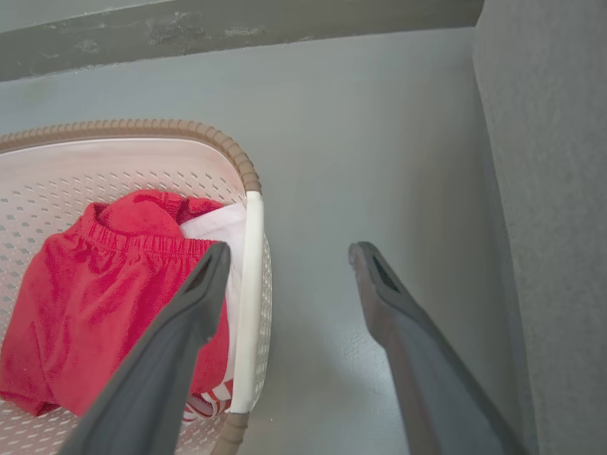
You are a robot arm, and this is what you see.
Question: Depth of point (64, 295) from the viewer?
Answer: 9.6 inches

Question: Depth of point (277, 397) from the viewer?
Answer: 10.2 inches

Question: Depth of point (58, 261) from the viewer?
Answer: 9.7 inches

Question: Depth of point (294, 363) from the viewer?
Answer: 10.6 inches

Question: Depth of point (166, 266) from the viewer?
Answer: 8.9 inches

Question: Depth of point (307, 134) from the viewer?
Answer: 14.1 inches

